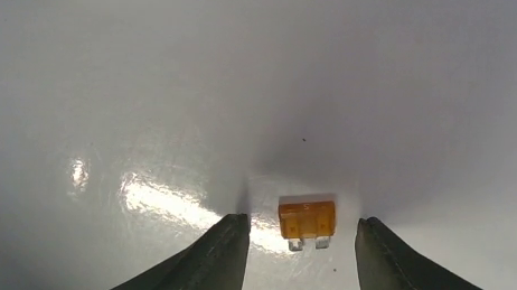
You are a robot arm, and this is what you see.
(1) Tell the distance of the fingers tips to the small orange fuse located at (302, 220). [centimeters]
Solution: 0.4 cm.
